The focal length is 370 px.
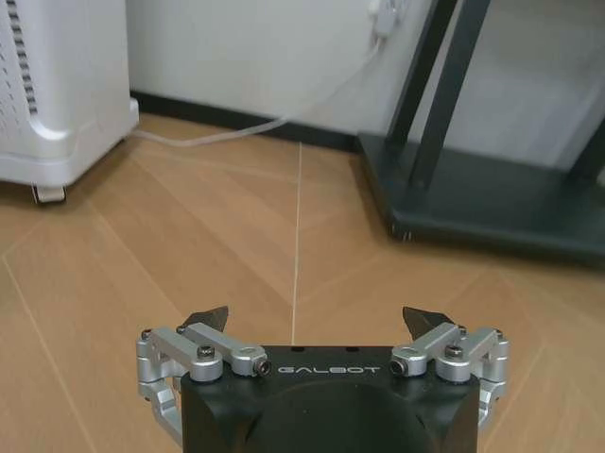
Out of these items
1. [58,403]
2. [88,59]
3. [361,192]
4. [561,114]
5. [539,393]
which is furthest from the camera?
[561,114]

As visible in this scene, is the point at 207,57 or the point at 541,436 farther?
the point at 207,57

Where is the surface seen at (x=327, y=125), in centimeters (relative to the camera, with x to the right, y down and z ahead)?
(8.3, -29.0, 102.5)

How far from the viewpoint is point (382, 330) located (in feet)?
1.704

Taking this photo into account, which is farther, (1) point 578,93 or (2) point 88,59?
(1) point 578,93

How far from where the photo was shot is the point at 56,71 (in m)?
0.483

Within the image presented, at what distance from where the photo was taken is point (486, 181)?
861mm

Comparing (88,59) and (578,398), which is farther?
(88,59)

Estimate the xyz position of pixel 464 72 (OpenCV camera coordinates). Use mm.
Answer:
(299, -284, 658)

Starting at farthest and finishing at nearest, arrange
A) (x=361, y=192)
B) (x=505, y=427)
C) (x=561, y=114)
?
(x=561, y=114) → (x=361, y=192) → (x=505, y=427)

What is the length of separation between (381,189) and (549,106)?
636 millimetres

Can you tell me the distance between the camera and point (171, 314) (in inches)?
18.50

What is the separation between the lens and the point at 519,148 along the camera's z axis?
1050 mm

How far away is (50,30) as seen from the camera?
459 mm

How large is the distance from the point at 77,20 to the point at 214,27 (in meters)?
0.448

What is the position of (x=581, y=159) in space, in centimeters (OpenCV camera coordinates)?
(74.4, -18.5, 96.1)

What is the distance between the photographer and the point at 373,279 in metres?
0.612

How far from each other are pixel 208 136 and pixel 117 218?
1.412 ft

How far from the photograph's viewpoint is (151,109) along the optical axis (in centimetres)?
100.6

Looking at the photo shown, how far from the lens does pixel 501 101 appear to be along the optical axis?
979mm

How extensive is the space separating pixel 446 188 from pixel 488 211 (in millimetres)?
97

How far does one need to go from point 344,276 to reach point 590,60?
0.884m

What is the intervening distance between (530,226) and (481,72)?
0.462 m
